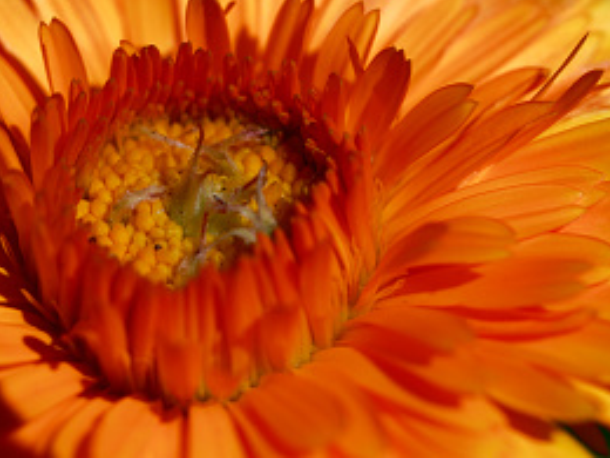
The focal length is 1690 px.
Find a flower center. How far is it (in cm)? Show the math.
Position in the image: (188, 193)
Edge pixels: (78, 217), (310, 170)
Apparent span = sqrt((310 - 78)**2 + (217 - 170)**2) = 237 px
Actual span ~ 1.4 cm
Distance from the camera = focal length * actual span / apparent span = 1690 * 1.4 / 237 = 10.0 cm
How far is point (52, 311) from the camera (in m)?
0.09
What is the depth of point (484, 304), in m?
0.08
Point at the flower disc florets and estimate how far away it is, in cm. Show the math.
Position in the image: (188, 224)
Edge pixels: (76, 88), (292, 365)
Apparent span = sqrt((292 - 76)**2 + (365 - 88)**2) = 351 px
Actual span ~ 1.9 cm
Distance from the camera = focal length * actual span / apparent span = 1690 * 1.9 / 351 = 9.1 cm
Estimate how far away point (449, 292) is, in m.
0.09
